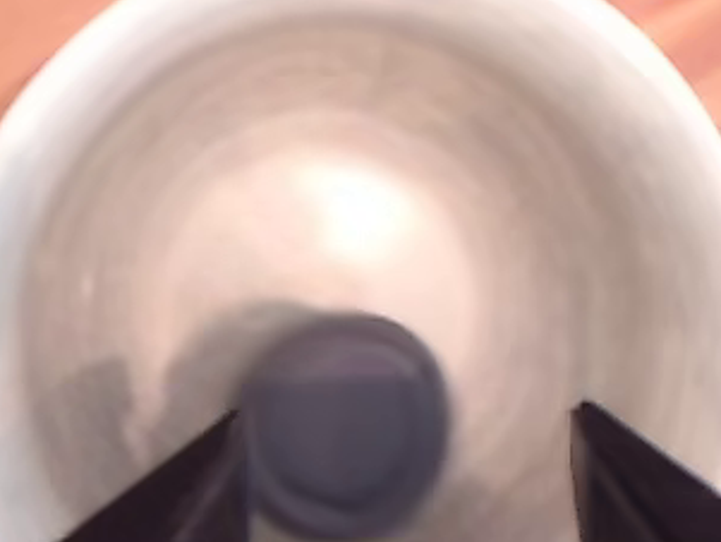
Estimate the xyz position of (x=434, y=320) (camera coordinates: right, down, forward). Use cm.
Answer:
(1.3, 0.9, 19.3)

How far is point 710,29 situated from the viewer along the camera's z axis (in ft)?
0.701

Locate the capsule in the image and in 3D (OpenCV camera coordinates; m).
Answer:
[341,425], at (-0.003, 0.026, 0.188)

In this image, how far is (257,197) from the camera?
18.8 centimetres

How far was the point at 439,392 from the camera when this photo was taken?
192 mm

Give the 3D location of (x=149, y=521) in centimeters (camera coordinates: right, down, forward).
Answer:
(-2.0, 2.3, 10.4)

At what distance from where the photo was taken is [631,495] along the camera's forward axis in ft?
0.351

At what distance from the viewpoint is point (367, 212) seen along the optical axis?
19.2 cm

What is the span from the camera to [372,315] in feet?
0.629

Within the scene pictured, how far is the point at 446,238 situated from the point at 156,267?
0.166 feet

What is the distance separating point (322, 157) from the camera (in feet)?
0.620

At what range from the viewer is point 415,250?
19.3 cm
